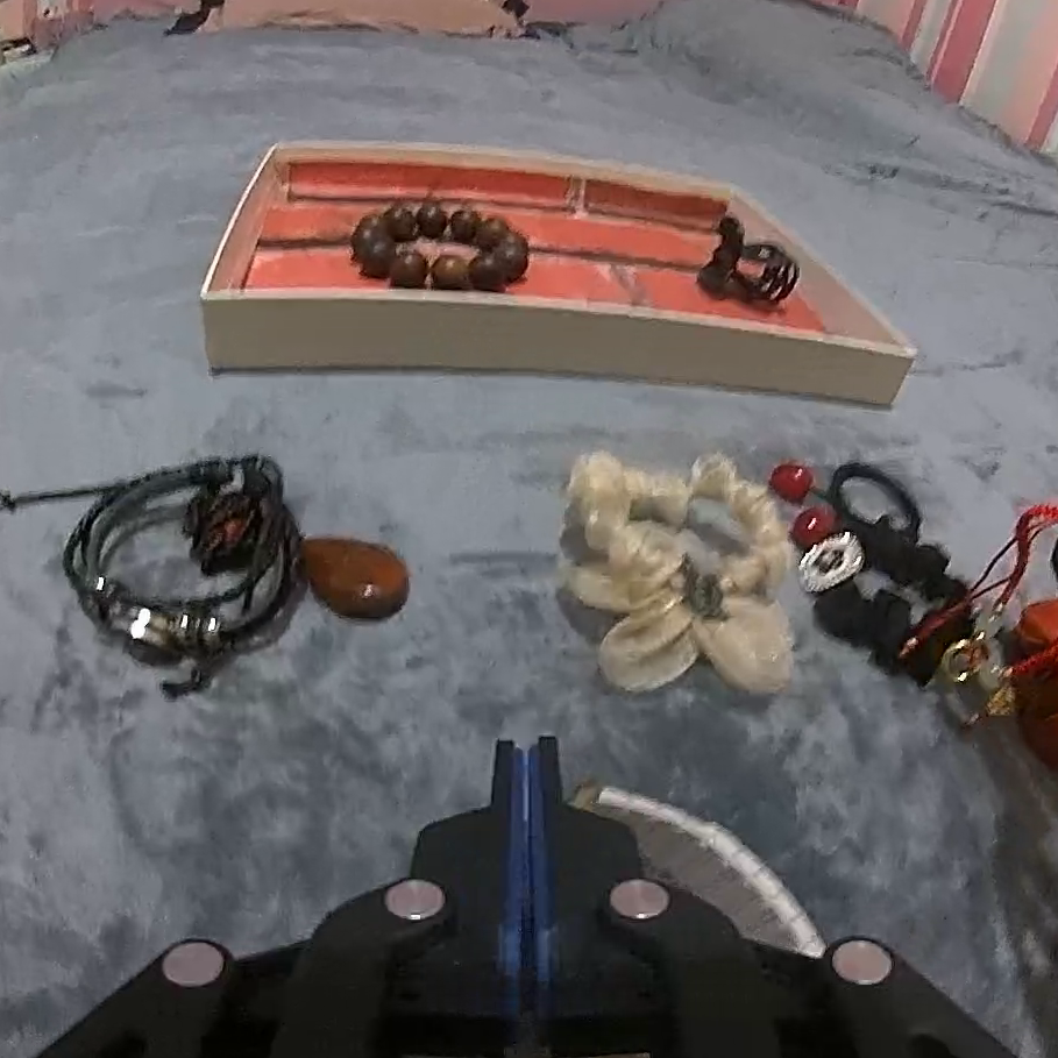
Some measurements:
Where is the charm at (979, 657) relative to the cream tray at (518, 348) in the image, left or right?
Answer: Right
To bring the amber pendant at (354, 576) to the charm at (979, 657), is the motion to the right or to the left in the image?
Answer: Right
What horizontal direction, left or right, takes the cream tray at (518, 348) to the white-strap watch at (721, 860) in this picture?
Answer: Right
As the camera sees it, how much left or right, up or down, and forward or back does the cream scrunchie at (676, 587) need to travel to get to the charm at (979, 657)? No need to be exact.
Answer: Right 11cm, down 2cm, forward 2cm
